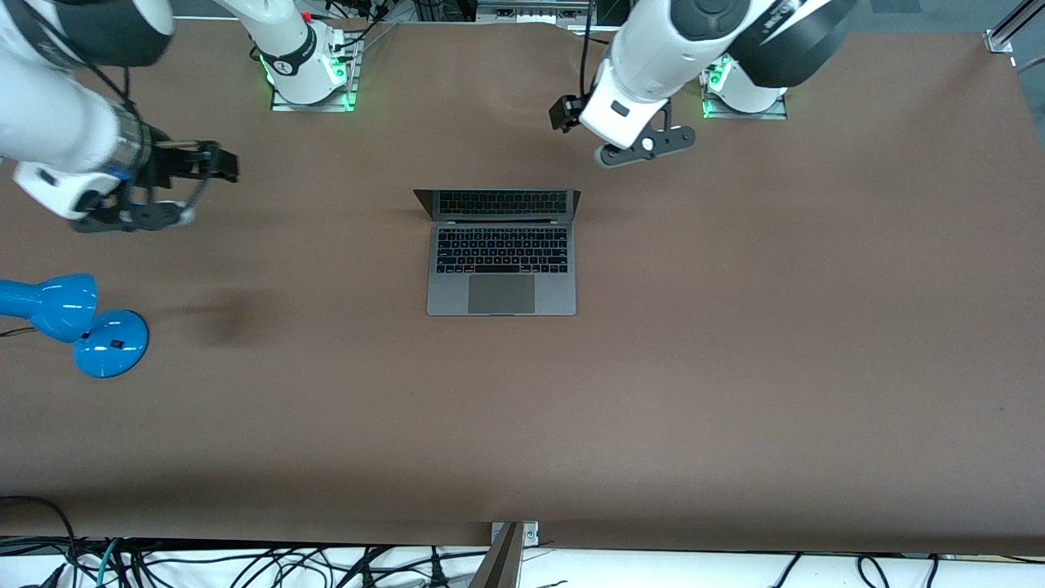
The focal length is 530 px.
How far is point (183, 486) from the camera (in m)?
0.986
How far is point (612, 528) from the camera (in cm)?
96.3
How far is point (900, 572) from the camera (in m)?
0.949
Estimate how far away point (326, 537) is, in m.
0.955
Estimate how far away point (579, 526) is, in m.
0.966
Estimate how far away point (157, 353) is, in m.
1.067
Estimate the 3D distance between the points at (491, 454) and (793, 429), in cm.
58.1
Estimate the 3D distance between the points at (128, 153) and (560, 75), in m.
0.943
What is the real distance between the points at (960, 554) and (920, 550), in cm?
6.6
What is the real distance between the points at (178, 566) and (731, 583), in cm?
98.4
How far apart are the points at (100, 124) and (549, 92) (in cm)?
92.8
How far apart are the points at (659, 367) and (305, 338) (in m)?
0.711
